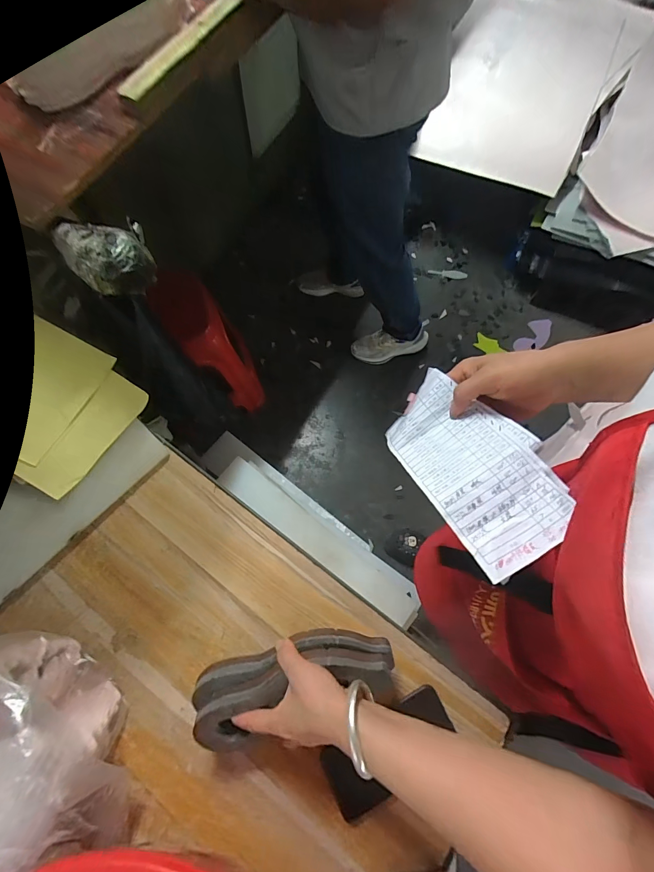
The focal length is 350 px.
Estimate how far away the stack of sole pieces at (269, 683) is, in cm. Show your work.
Edge pixels: (194, 711), (392, 656)
Physical size ≈ 22.7 cm
Size in the image = √((392 − 194)² + (711 − 656)²) = 205 px
Distance = focal length × physical size ÷ size in the image = 350 × 22.7 ÷ 205 = 38.8 cm
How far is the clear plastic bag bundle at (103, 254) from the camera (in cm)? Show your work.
Edge pixels: (61, 255), (152, 256)
Physical size ≈ 11.5 cm
Size in the image = √((152 − 61)² + (256 − 255)²) = 91 px
Distance = focal length × physical size ÷ size in the image = 350 × 11.5 ÷ 91 = 44.2 cm
